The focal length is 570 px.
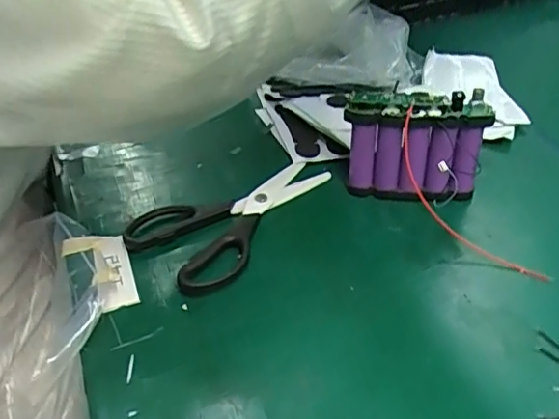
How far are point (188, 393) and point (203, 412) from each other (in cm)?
1.8

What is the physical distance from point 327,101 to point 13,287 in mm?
363

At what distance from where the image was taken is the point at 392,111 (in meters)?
0.454

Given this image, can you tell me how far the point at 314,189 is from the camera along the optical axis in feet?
1.679

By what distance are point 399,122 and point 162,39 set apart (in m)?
0.213

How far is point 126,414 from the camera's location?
33.6 centimetres

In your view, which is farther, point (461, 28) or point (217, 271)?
point (461, 28)

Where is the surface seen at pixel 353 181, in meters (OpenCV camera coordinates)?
(0.065, -0.024, 0.496)

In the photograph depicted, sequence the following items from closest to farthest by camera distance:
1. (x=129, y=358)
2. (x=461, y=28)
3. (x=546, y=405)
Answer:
1. (x=546, y=405)
2. (x=129, y=358)
3. (x=461, y=28)

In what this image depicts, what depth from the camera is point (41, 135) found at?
0.372 meters

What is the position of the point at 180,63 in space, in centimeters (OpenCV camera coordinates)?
(-5.8, -8.5, 33.2)

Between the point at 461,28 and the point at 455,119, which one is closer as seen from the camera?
the point at 455,119

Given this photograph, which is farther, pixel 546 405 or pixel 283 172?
pixel 283 172

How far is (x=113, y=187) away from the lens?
523mm

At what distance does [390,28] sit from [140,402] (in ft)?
1.413

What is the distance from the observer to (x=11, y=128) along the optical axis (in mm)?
369

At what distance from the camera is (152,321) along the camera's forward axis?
1.307ft

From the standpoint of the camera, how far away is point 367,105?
1.504ft

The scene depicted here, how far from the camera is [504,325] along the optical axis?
38.2 centimetres

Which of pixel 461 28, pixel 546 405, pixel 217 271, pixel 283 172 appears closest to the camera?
pixel 546 405

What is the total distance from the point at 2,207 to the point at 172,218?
0.475 feet

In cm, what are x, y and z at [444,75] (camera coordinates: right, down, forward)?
(18.2, -14.7, 62.3)

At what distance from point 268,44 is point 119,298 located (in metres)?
0.209
